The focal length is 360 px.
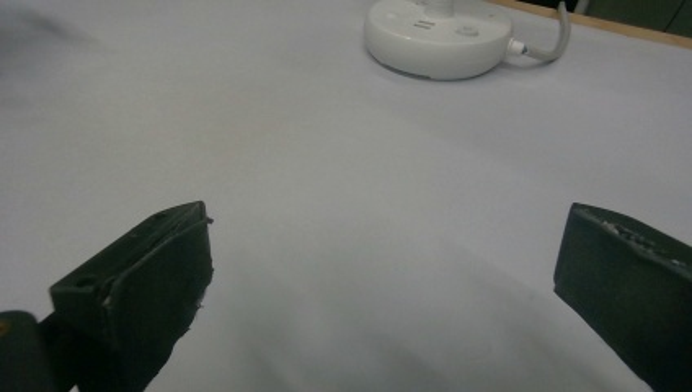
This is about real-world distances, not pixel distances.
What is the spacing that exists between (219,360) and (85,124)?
0.623 feet

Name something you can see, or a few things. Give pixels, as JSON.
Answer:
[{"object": "white cable", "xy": [555, 53]}]

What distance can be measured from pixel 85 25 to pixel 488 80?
374mm

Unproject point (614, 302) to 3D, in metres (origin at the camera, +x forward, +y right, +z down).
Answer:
(0.072, 0.055, 0.022)

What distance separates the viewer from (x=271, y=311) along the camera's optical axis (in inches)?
5.57

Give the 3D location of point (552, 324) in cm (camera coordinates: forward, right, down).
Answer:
(13.8, 8.1, 5.0)

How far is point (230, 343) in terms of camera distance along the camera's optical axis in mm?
132

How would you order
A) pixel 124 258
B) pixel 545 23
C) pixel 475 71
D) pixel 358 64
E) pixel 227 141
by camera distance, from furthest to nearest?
pixel 545 23 > pixel 358 64 > pixel 475 71 > pixel 227 141 > pixel 124 258

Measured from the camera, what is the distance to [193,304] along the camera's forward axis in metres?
0.077

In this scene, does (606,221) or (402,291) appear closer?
(606,221)

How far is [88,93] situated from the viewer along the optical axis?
0.254 m

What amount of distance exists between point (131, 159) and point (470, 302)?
19.7cm

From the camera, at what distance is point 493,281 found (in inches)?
5.95

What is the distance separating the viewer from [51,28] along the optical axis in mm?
331

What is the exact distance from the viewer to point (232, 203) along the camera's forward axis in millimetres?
181

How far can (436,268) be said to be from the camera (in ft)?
0.511

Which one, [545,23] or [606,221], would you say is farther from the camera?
[545,23]

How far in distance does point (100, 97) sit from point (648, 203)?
34.7 centimetres
